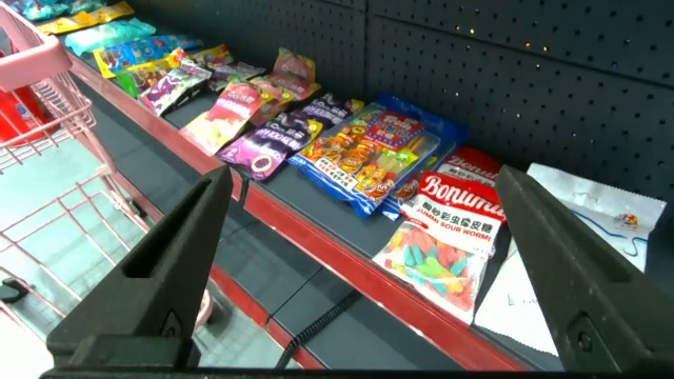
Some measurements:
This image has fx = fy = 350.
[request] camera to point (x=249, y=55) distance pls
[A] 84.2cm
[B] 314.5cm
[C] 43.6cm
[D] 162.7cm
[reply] A
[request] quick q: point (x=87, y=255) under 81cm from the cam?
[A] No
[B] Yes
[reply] A
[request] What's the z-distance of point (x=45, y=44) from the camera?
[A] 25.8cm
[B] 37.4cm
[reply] B
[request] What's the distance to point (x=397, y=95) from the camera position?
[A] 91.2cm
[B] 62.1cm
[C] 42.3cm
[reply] B
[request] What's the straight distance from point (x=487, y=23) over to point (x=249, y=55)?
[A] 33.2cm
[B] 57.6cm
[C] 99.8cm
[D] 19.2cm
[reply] B
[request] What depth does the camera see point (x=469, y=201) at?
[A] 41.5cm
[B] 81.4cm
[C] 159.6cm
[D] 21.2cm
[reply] A
